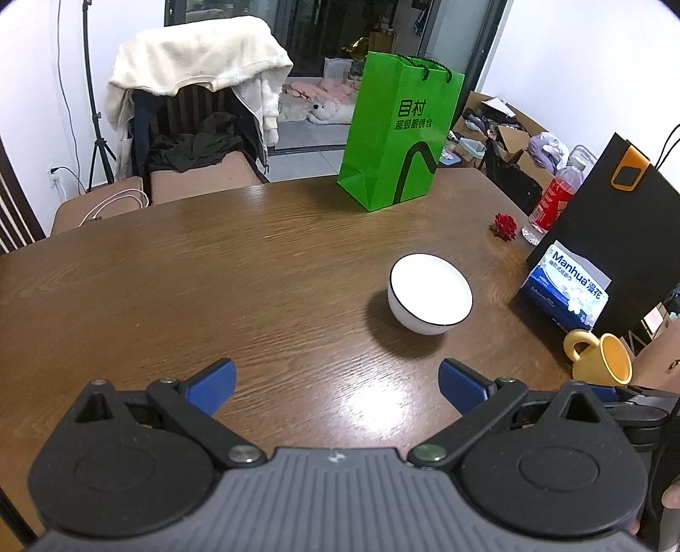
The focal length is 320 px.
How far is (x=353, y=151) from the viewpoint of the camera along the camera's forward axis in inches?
21.02

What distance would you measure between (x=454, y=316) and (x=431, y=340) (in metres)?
0.055

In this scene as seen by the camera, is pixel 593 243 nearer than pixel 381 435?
No

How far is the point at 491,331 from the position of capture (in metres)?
0.444

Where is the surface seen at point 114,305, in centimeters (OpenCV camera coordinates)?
(-30.4, 3.0, 35.0)

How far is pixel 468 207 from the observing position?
652 millimetres

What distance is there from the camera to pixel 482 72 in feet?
6.654

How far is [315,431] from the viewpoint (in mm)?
314

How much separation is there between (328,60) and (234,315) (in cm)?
364.1

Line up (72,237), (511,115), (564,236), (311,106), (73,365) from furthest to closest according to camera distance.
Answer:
(311,106)
(511,115)
(564,236)
(72,237)
(73,365)

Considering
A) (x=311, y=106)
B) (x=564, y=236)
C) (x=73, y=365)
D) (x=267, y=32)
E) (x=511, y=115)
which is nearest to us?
(x=73, y=365)

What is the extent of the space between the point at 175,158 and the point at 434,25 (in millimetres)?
1970

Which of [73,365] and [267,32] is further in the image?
[267,32]

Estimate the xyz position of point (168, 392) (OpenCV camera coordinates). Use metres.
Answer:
(-0.051, 0.033, 0.082)

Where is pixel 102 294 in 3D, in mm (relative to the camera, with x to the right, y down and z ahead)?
(-333, 16, 355)

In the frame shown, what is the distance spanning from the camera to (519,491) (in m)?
0.042

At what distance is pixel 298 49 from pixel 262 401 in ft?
12.027

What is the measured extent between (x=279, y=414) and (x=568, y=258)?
0.484 meters

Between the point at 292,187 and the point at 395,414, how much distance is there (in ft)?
1.415

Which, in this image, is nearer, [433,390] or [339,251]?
[433,390]

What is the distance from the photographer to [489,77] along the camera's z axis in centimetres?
206.1

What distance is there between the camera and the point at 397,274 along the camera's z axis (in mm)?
404

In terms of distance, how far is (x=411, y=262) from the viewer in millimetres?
420
